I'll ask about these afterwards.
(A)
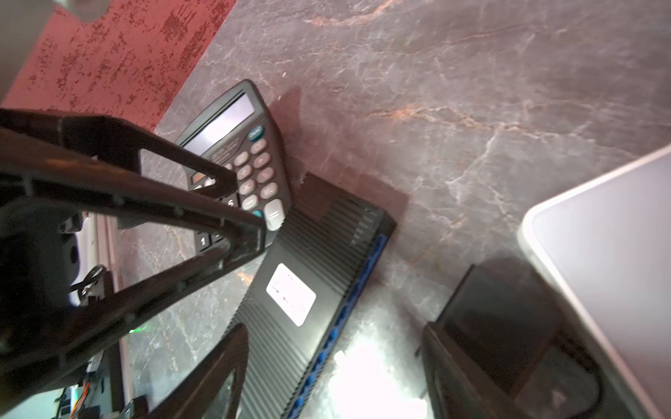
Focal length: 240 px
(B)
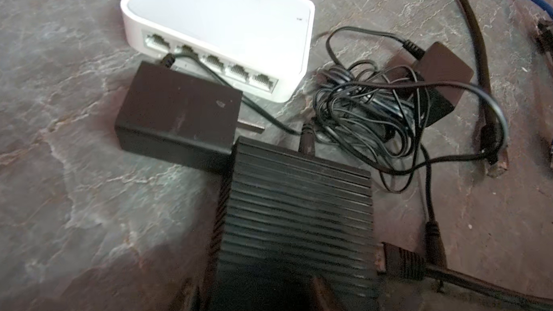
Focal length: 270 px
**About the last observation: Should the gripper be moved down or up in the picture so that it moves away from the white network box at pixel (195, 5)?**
Down

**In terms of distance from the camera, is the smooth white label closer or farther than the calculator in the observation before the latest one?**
Closer

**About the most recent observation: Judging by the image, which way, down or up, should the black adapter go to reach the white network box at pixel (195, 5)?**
Up

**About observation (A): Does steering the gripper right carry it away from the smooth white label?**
Yes

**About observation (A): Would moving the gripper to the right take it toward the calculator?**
No

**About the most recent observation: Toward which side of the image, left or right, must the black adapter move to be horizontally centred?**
Right

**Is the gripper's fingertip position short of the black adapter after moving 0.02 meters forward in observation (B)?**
Yes

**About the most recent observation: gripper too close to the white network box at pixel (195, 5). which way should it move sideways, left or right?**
Right

